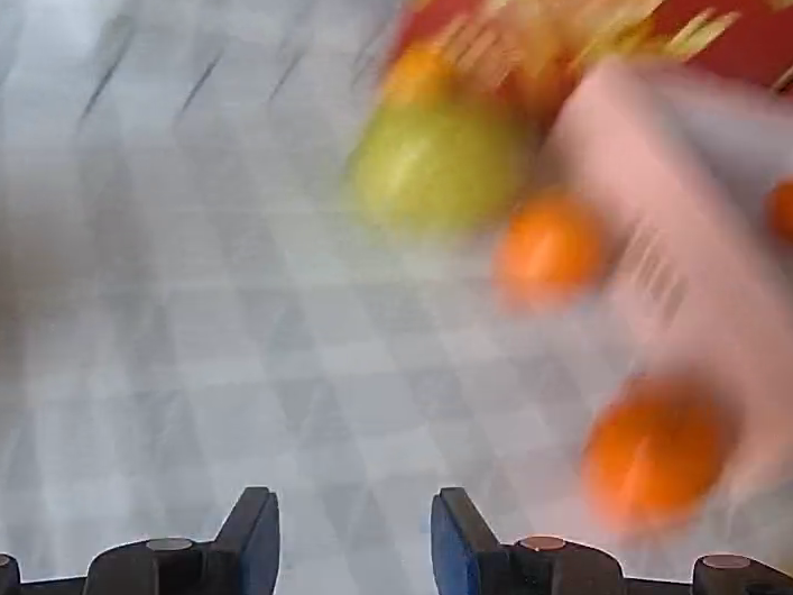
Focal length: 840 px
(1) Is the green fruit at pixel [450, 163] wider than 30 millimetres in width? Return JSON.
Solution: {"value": true}
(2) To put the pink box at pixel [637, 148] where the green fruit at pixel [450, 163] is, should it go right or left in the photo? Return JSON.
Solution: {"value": "left"}
